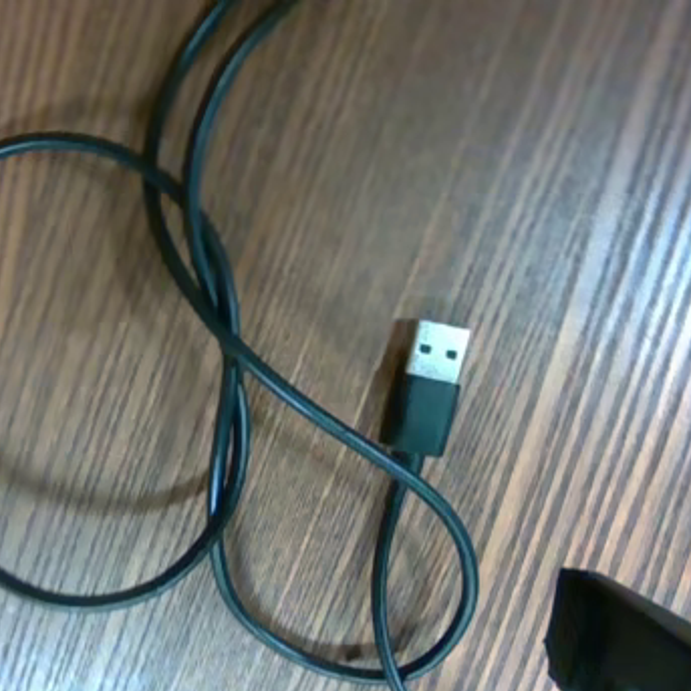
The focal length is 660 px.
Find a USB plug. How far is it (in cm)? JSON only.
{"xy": [426, 389], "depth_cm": 14.5}
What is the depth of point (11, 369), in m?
0.148
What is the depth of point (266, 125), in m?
0.144
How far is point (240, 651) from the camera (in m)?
0.157
